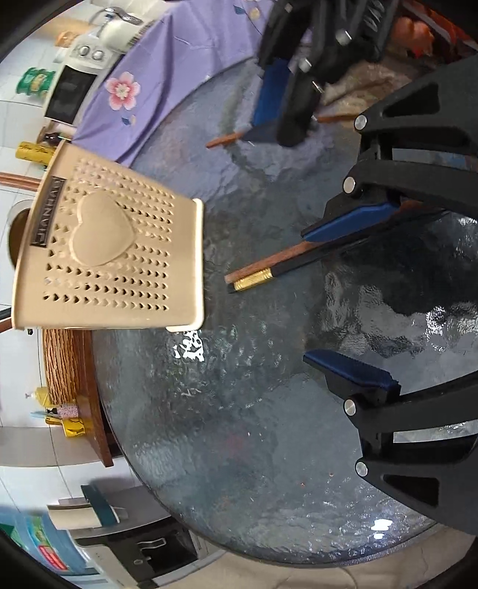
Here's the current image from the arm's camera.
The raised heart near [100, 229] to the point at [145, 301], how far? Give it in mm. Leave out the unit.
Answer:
62
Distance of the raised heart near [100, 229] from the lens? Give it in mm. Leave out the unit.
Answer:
128
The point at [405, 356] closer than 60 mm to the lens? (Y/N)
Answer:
N
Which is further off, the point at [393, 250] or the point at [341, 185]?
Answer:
point at [341, 185]
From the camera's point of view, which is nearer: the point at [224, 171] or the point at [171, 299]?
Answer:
point at [171, 299]
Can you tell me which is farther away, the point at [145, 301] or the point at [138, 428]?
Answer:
point at [138, 428]
